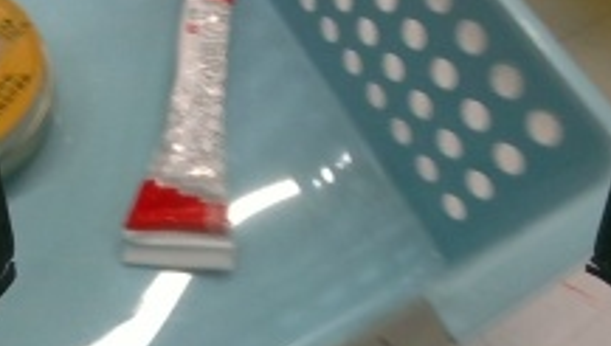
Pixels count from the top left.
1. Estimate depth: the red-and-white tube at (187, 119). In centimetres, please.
Roughly 19.2 cm
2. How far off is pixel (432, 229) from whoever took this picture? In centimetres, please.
Roughly 20.5 cm
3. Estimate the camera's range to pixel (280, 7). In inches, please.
Roughly 9.3 in
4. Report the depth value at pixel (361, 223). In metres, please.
Roughly 0.208 m
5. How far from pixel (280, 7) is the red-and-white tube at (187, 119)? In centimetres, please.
Roughly 7.0 cm
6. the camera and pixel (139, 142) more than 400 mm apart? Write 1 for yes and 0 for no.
0
